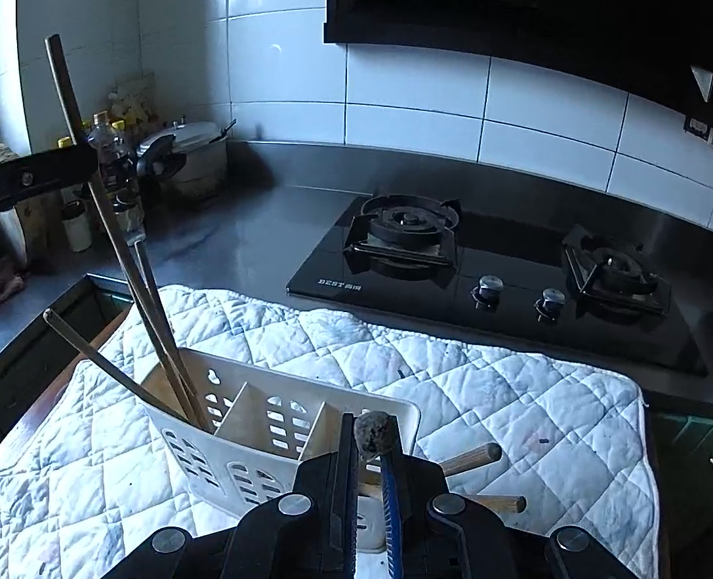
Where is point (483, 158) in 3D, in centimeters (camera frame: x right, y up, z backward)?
(29.7, 31.4, -88.9)

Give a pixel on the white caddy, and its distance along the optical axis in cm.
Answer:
[260, 438], 29.9 cm

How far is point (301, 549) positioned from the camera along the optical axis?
0.218ft

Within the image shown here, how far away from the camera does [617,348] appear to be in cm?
54.2

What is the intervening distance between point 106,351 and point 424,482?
536 millimetres

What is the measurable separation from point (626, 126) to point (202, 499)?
3.404 ft

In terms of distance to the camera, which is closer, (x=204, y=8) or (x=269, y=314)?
(x=269, y=314)

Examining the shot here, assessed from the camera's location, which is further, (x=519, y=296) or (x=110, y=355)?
(x=519, y=296)

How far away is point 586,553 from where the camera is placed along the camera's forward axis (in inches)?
2.16

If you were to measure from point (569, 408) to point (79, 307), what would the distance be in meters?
0.87

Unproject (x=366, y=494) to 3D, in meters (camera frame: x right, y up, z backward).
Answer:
(0.006, -0.124, -0.224)

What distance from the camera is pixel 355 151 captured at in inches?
37.19

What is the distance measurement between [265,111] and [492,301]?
2.469ft

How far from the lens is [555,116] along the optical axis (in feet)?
2.54

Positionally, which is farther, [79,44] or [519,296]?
[79,44]

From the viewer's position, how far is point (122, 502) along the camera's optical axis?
30.6 centimetres

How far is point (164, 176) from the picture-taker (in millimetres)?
808

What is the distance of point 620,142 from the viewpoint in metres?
0.75
